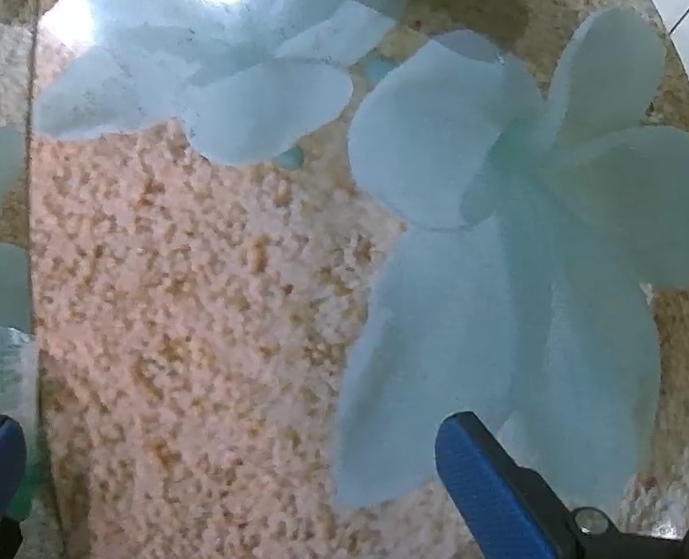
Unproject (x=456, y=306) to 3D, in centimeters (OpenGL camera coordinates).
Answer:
(4.2, -1.0, -17.9)

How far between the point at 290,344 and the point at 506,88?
136 millimetres

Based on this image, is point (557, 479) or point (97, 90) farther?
point (97, 90)

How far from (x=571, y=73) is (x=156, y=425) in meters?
0.23

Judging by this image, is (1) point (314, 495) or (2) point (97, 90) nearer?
(1) point (314, 495)

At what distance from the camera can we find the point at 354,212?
0.604 feet

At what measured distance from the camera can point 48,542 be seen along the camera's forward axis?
17.4cm

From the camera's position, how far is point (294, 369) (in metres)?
0.18

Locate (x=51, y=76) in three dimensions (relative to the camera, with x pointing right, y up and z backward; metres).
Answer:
(-0.141, 0.104, -0.197)

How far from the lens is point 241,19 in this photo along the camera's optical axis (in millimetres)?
194

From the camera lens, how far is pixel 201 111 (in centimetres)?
19.1

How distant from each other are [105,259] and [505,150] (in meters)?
0.17

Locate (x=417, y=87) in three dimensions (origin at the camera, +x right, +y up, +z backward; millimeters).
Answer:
(33, 77, -188)

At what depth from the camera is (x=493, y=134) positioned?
0.18 meters

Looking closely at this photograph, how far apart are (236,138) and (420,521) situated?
0.17 m

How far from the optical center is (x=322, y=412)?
0.582 feet

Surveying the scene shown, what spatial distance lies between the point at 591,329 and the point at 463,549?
0.10m

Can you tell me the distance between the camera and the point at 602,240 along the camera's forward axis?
0.18 meters

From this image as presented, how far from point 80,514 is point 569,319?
220 millimetres

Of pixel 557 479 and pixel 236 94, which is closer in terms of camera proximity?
pixel 557 479

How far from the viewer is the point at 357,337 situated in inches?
7.07
